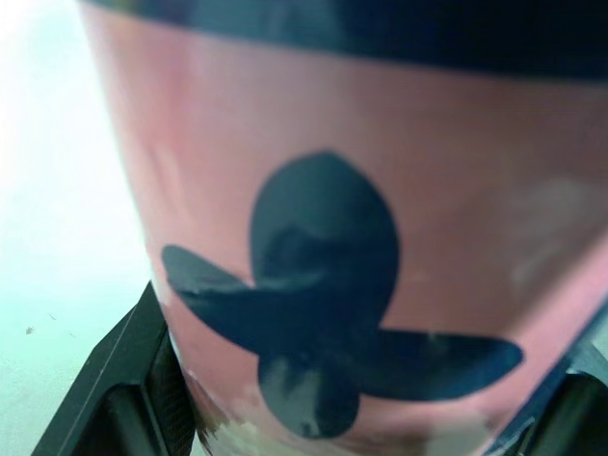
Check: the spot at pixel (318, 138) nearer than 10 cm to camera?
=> yes
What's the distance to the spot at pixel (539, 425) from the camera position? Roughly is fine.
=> 6 cm
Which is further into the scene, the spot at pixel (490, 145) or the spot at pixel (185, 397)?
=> the spot at pixel (185, 397)
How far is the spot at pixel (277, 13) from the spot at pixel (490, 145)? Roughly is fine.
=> 3 cm
